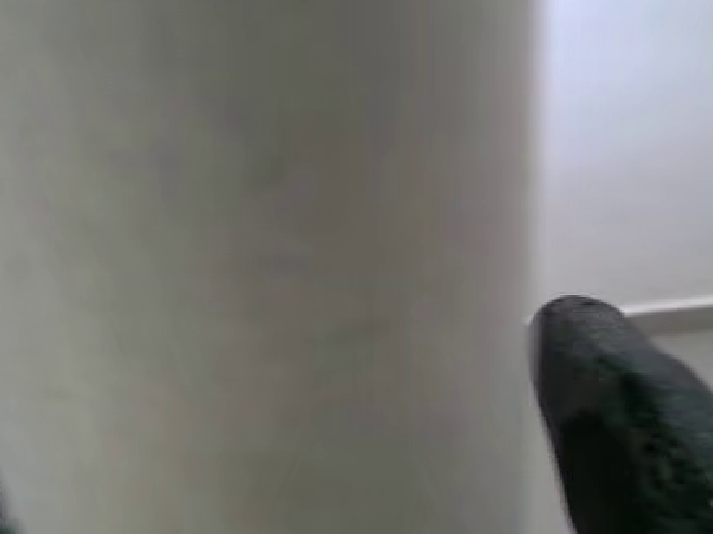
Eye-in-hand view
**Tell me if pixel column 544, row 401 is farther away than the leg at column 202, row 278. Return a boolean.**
true

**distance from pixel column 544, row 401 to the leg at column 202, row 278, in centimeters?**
about 5.3 cm

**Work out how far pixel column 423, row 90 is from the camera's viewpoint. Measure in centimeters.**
about 4.9 cm

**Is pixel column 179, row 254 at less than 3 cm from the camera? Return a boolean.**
false

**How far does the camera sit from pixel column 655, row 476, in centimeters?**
about 6.5 cm

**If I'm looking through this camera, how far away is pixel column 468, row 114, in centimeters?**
about 5.2 cm

